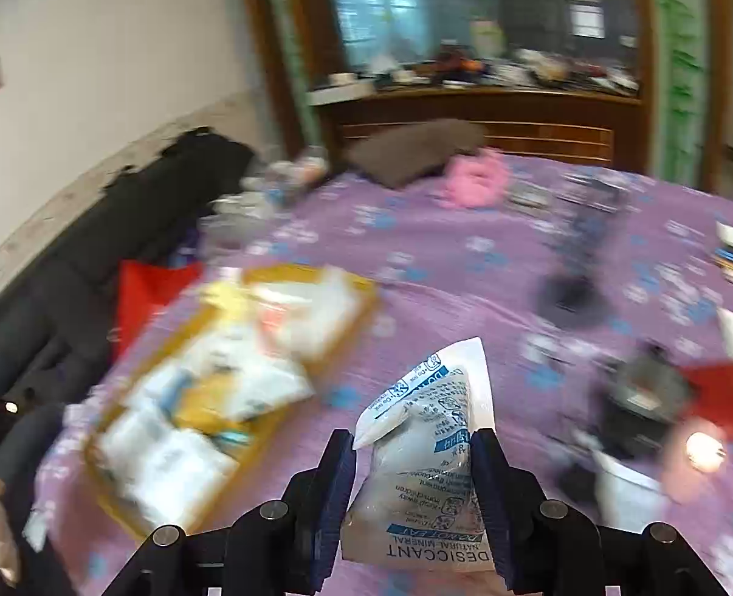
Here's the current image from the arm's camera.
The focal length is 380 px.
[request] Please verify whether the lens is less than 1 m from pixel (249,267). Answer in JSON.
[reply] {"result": true}
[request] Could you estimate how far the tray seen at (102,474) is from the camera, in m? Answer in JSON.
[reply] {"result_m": 0.247}
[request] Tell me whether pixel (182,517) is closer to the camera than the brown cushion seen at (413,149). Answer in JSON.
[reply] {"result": true}
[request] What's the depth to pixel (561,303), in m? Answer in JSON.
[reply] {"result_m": 0.329}
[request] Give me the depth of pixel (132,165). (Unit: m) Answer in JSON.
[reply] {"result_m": 1.226}
